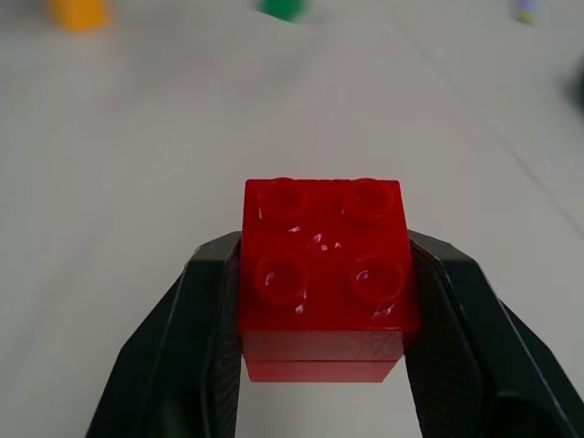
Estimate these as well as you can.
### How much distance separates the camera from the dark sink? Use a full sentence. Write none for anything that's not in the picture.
none

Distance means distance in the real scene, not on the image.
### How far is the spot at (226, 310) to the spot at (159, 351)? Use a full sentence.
distance from the spot at (226, 310) to the spot at (159, 351) is roughly 1.2 cm

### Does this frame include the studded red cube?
yes

